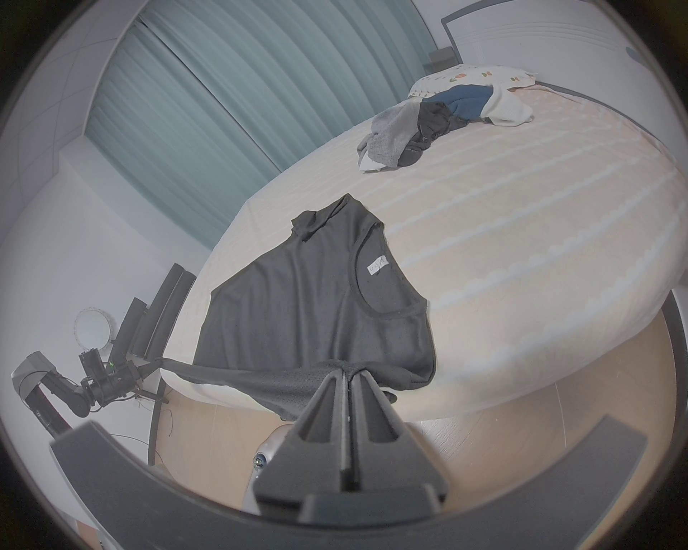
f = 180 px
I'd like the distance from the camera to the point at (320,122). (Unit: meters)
I'd say 1.224 meters.

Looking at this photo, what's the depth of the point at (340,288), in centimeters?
About 28.2 centimeters.

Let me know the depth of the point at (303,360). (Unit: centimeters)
I'd say 24.0 centimeters.

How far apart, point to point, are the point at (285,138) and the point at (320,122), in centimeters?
The distance is about 32.2 centimeters.

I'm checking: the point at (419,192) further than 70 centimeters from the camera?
no

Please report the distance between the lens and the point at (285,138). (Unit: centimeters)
Depth: 130.9 centimeters.

